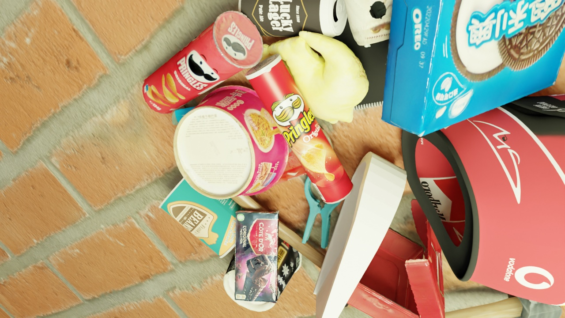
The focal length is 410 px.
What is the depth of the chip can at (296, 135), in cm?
54.9
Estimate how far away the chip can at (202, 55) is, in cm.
58.1
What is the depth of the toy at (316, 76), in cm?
55.3
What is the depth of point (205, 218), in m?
0.693
